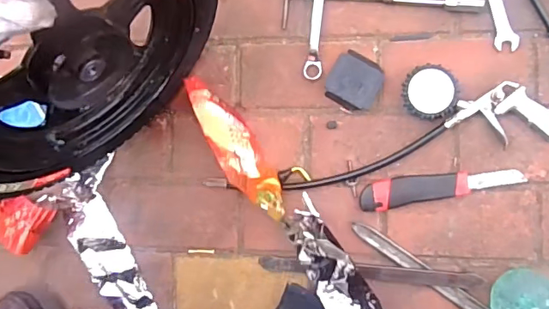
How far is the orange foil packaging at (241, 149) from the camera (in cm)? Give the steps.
Edges: (189, 76), (279, 221)
Physical size across the view ≈ 22.6 cm
Size in the image = sqrt((279 - 189)^2 + (221 - 76)^2) = 171 px
Focal length ≈ 490 px
Distance from the camera = focal length * physical size / size in the image = 490 * 22.6 / 171 = 64.8 cm
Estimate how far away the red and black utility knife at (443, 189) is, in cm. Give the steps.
Edges: (358, 202), (521, 171)
Physical size across the view ≈ 21.6 cm
Size in the image = sqrt((521 - 358)^2 + (202 - 171)^2) = 166 px
Distance from the camera = focal length * physical size / size in the image = 490 * 21.6 / 166 = 63.8 cm
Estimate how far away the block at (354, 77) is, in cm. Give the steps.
Edges: (331, 67), (378, 96)
Physical size across the view ≈ 7.4 cm
Size in the image = sqrt((378 - 331)^2 + (96 - 67)^2) = 55 px
Distance from the camera = focal length * physical size / size in the image = 490 * 7.4 / 55 = 65.9 cm
